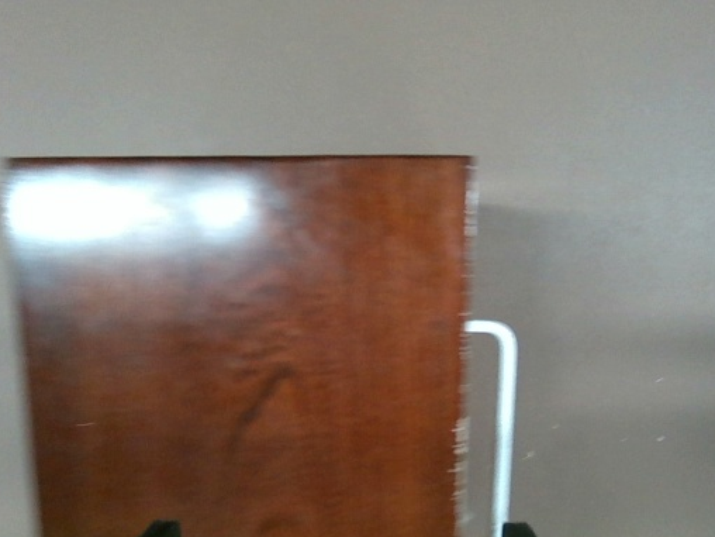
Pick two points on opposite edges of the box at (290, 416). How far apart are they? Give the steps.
Actual span ~ 25.1 cm
Edge pixels: (30, 416), (460, 416)
Span in the image = 460 - 30 = 430 px
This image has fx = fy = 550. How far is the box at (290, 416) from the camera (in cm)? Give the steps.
Depth = focal length * actual span / span in the image = 550 * 25.1 / 430 = 32.1 cm
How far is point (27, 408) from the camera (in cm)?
31.9
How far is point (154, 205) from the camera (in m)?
0.296
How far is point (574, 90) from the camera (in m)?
0.469
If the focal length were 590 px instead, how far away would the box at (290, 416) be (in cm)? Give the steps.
Depth = focal length * actual span / span in the image = 590 * 25.1 / 430 = 34.4 cm
